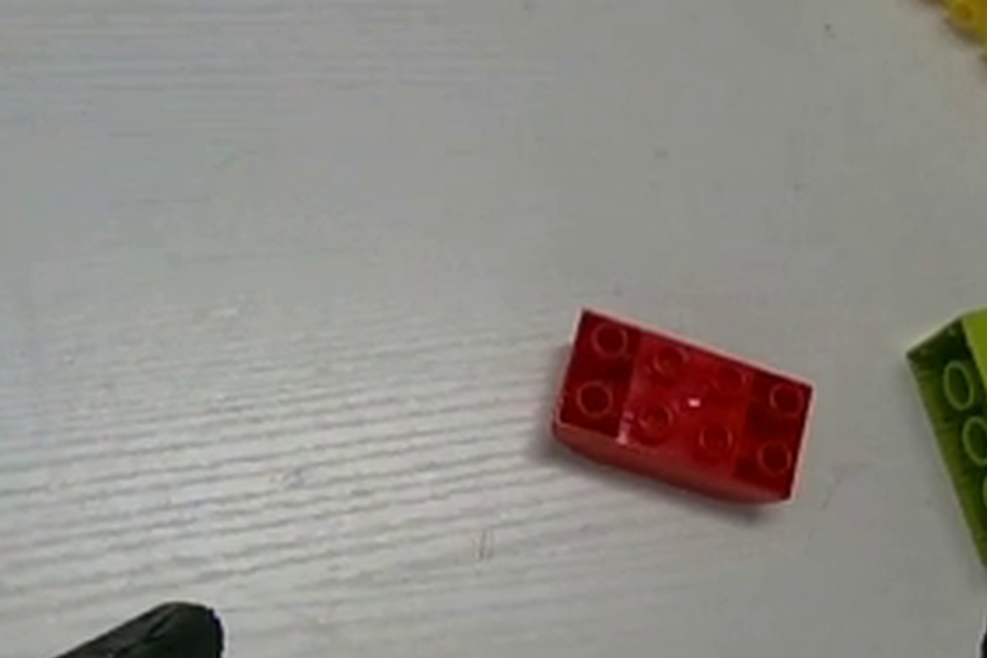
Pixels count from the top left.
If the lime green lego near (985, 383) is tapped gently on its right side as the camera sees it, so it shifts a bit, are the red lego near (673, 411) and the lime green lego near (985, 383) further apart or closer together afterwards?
closer together
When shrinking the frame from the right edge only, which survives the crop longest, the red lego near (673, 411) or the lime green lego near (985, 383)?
the red lego
